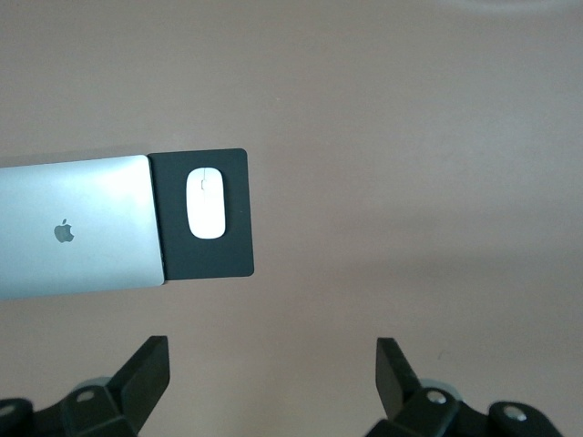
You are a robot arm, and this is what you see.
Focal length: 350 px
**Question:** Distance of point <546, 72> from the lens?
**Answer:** 557 mm

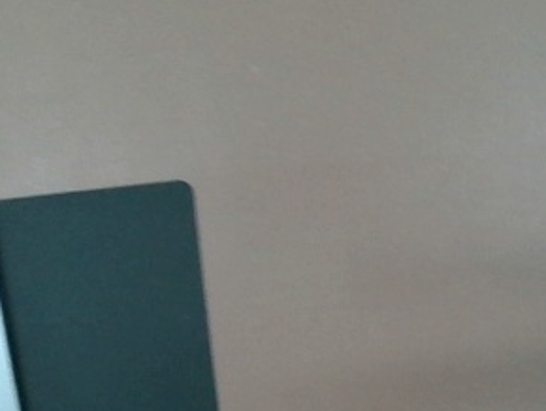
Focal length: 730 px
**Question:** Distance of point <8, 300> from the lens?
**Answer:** 541 mm

